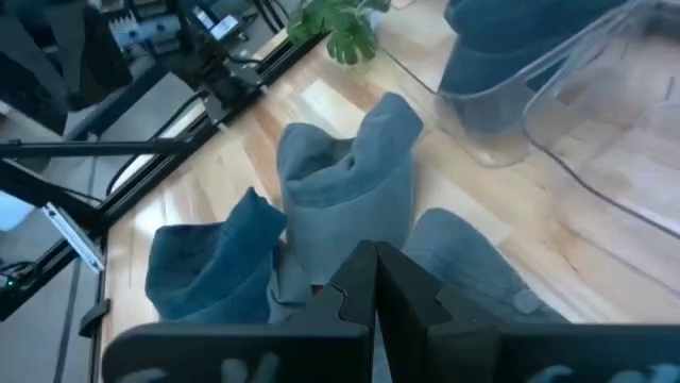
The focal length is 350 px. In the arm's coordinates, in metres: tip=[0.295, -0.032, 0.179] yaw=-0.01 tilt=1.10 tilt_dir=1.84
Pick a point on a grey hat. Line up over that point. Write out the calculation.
Grey hat: pixel (345, 177)
Going straight down, the gripper lands at: (489, 372)
Gap right in the image ≈ -0.080 m
Gap up in the image ≈ 0.162 m
Image right, in the arm's axes = (cos(yaw), sin(yaw)) = (cos(-0.01), sin(-0.01)) = (1.000, -0.010)
Image up, in the arm's axes = (-sin(yaw), cos(yaw)) = (0.010, 1.000)
Move = gap right · image right + gap up · image up = -0.080 · (1.000, -0.010) + 0.162 · (0.010, 1.000) = (-0.078, 0.163) m
Goal = tip + move = (0.295, -0.032) + (-0.078, 0.163) = (0.217, 0.131) m
Distance to move = √((-0.078)² + 0.163²) = 0.181 m
Lined up to begin with (within 0.02 m)? 0.181 ≥ 0.02, so no
